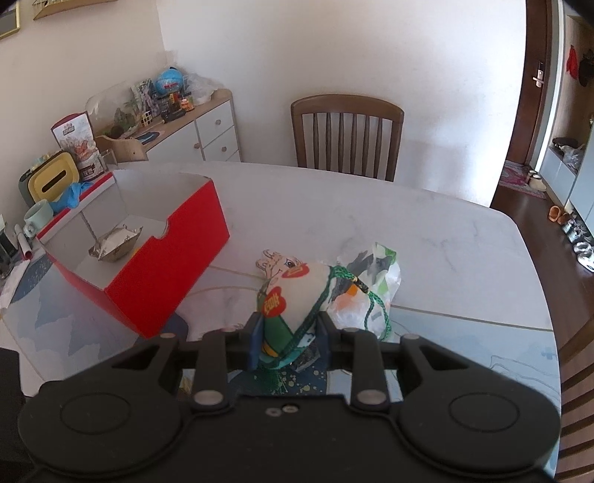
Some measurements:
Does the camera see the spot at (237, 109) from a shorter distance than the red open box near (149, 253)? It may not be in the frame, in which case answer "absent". nope
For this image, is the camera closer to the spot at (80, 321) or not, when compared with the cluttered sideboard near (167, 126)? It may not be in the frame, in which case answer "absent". yep
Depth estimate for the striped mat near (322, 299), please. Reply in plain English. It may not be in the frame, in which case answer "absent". absent
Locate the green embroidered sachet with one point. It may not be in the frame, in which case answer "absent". (293, 297)
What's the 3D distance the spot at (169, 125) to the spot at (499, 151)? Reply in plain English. The vector from the spot at (169, 125) to the spot at (499, 151) has a length of 1.332 m.
